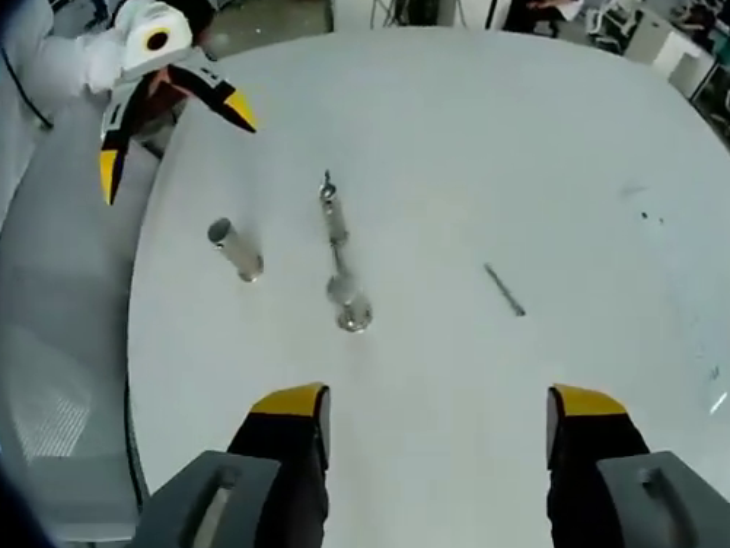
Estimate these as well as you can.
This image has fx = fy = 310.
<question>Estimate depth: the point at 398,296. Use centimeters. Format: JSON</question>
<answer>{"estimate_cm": 23.5}</answer>
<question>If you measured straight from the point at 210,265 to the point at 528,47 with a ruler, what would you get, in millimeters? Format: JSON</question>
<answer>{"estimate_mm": 621}</answer>
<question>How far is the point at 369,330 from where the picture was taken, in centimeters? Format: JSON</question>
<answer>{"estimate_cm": 22.7}</answer>
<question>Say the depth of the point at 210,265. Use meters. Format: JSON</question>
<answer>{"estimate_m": 0.259}</answer>
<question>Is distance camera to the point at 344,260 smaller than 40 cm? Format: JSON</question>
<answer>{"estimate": true}</answer>
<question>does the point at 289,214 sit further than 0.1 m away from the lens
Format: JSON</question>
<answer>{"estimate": true}</answer>
